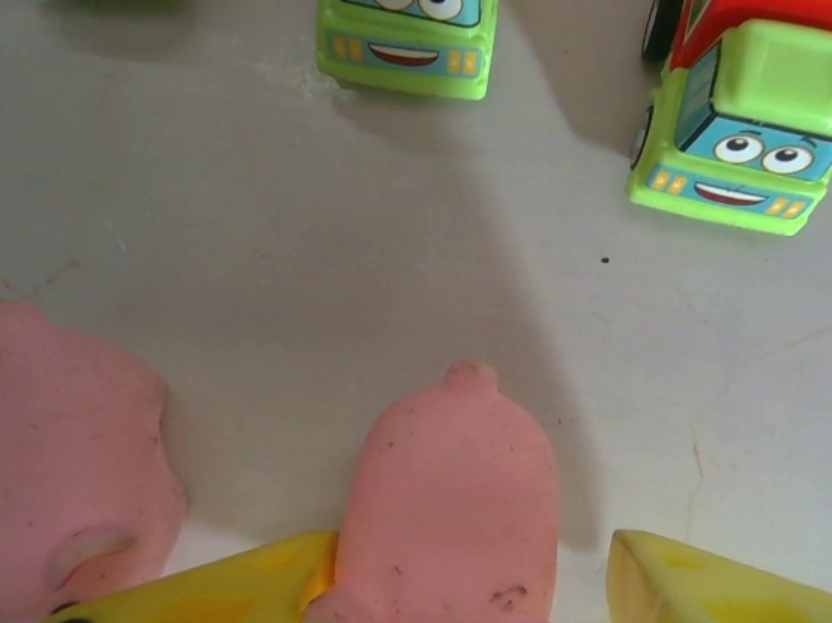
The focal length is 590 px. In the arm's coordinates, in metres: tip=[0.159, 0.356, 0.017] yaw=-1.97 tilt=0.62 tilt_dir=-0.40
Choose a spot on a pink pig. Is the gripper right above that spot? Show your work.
Pink pig: at (439, 599)
Spot straight below the gripper: (480, 562)
Offset right in the picture ≈ -0.005 m
Offset up in the picture ≈ -0.001 m
Picture right, in the arm's axes = (cos(yaw), sin(yaw)) = (cos(-1.97), sin(-1.97)) = (-0.389, -0.921)
Picture up, in the arm's axes = (-sin(yaw), cos(yaw)) = (0.921, -0.389)
Move = offset right × picture right + offset up × picture up = -0.005 × (-0.389, -0.921) + (-0.001) × (0.921, -0.389) = (0.001, 0.005) m
New position = tip + move = (0.159, 0.356) + (0.001, 0.005) = (0.160, 0.361) m
Distance to move = √(0.001² + 0.005²) = 0.005 m
Lined up (within 0.02 m)? 0.005 < 0.02, so yes
